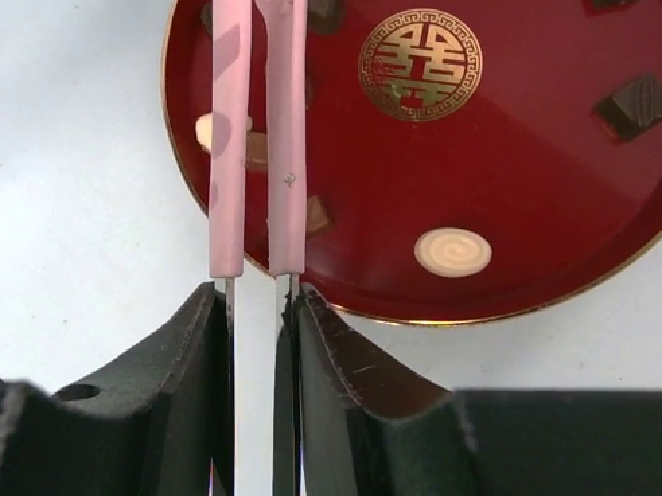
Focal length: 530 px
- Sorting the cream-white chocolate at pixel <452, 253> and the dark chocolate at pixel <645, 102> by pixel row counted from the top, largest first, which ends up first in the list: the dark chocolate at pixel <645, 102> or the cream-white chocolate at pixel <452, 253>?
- The cream-white chocolate
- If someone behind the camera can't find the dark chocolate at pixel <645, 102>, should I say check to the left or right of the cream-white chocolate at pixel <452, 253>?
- Right
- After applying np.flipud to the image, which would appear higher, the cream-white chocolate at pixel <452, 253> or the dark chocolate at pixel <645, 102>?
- The cream-white chocolate
